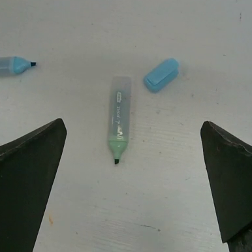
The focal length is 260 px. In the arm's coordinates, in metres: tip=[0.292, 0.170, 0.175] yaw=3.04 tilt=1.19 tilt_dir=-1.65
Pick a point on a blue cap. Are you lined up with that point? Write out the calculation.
Blue cap: at (161, 74)
Where the gripper would land, going straight down: (144, 153)
Error right in the image ≈ 0.021 m
Error up in the image ≈ 0.091 m
Image right, in the arm's axes = (cos(yaw), sin(yaw)) = (cos(3.04), sin(3.04)) = (-0.995, 0.101)
Image up, in the arm's axes = (-sin(yaw), cos(yaw)) = (-0.101, -0.995)
Move = error right × image right + error up × image up = 0.021 × (-0.995, 0.101) + 0.091 × (-0.101, -0.995) = (-0.030, -0.088) m
New position = tip + move = (0.292, 0.170) + (-0.030, -0.088) = (0.262, 0.082) m
Length of the move = √((-0.030)² + (-0.088)²) = 0.093 m
Lined up (within 0.02 m)? 0.093 ≥ 0.02, so no
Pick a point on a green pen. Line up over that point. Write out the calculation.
Green pen: at (118, 118)
Where the gripper would land, going straight down: (144, 153)
Error right in the image ≈ -0.029 m
Error up in the image ≈ 0.038 m
Image right, in the arm's axes = (cos(yaw), sin(yaw)) = (cos(3.04), sin(3.04)) = (-0.995, 0.101)
Image up, in the arm's axes = (-sin(yaw), cos(yaw)) = (-0.101, -0.995)
Move = error right × image right + error up × image up = -0.029 × (-0.995, 0.101) + 0.038 × (-0.101, -0.995) = (0.025, -0.041) m
New position = tip + move = (0.292, 0.170) + (0.025, -0.041) = (0.317, 0.129) m
Length of the move = √(0.025² + (-0.041)²) = 0.048 m
Lined up before moving (within 0.02 m)? 0.048 ≥ 0.02, so no
